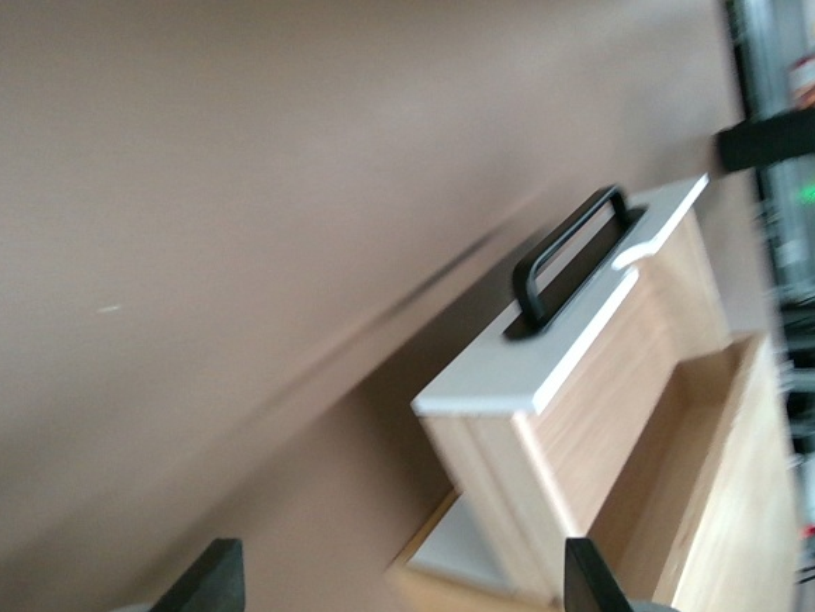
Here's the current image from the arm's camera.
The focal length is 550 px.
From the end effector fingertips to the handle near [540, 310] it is 18.7 centimeters.
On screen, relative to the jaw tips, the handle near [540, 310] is higher.
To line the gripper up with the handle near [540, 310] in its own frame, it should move 6.8 centimeters right and 6.8 centimeters up.
